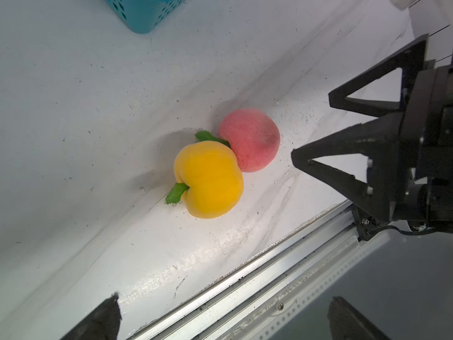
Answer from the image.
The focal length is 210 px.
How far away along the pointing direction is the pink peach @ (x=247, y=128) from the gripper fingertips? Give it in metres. 0.16
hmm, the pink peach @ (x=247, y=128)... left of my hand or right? right
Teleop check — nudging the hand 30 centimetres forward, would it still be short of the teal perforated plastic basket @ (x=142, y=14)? No
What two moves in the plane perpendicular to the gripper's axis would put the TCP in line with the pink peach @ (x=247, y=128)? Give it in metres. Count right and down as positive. (0.03, -0.04)
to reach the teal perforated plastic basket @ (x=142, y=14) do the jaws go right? No
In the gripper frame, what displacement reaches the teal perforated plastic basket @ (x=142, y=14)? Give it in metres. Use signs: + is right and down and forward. (-0.07, -0.14, 0.20)
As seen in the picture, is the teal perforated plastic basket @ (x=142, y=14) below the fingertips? No
